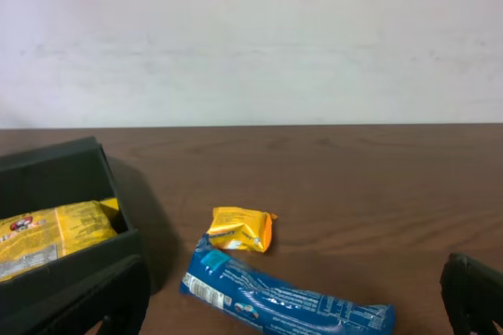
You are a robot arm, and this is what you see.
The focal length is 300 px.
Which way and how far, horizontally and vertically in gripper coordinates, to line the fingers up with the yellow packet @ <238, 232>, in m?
left: 0.057; down: 0.120
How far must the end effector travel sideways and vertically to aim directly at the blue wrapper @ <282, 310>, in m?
left: 0.009; down: 0.120
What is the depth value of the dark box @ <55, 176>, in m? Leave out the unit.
0.337
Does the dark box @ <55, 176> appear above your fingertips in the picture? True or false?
true
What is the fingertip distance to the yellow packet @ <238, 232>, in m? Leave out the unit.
0.225
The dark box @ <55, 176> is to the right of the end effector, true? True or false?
false
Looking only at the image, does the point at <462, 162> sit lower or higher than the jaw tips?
higher
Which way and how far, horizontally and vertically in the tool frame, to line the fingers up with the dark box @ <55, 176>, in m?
left: 0.270; down: 0.079
